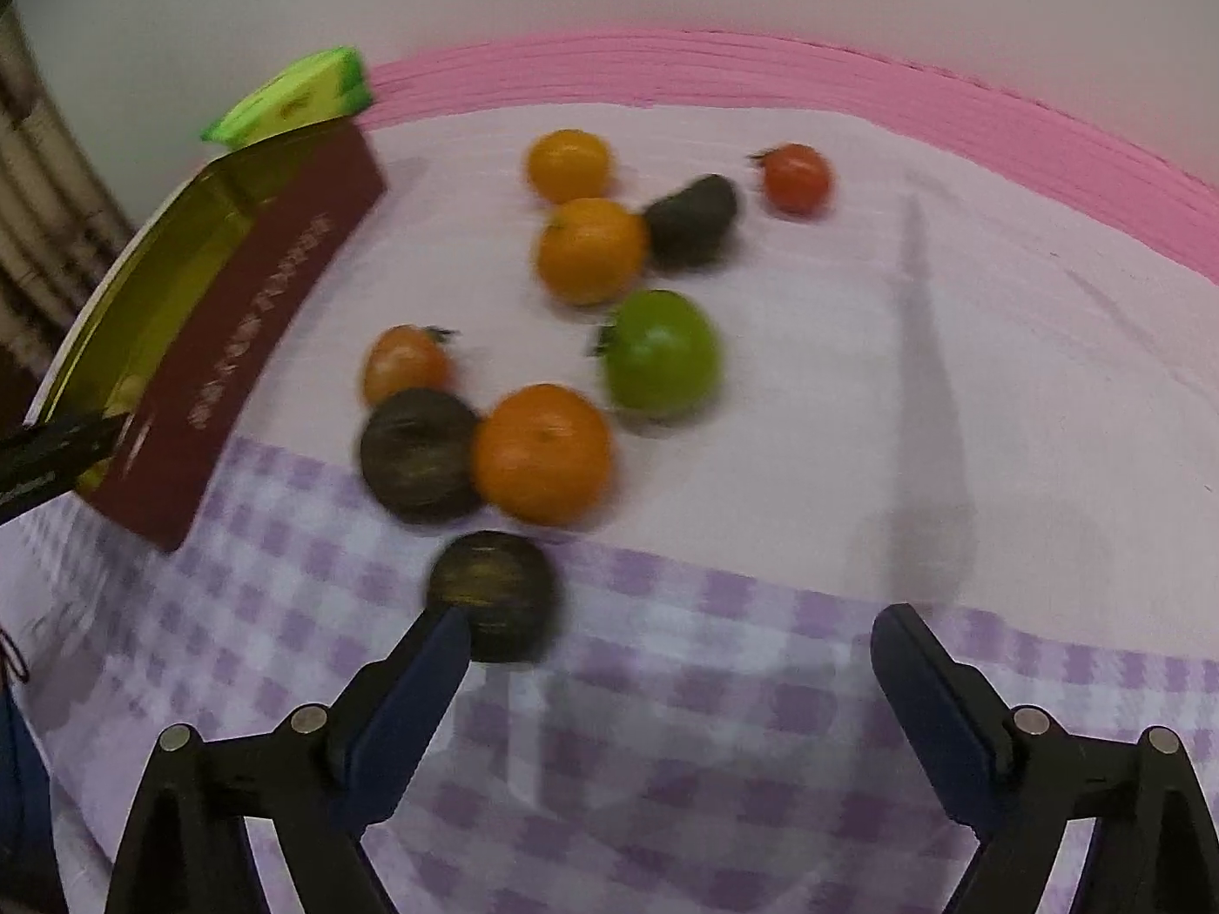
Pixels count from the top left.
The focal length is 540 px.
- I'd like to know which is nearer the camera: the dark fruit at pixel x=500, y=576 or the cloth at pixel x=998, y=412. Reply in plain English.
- Comparing the dark fruit at pixel x=500, y=576 with the cloth at pixel x=998, y=412, the nearer to the camera is the dark fruit.
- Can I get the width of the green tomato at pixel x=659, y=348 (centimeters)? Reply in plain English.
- The span of the green tomato at pixel x=659, y=348 from edge to edge is 3.3 cm.
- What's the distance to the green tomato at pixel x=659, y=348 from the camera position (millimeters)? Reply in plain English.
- The green tomato at pixel x=659, y=348 is at a depth of 141 mm.
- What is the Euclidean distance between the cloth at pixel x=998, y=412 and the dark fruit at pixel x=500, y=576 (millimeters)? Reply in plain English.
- The straight-line distance between the cloth at pixel x=998, y=412 and the dark fruit at pixel x=500, y=576 is 161 mm.
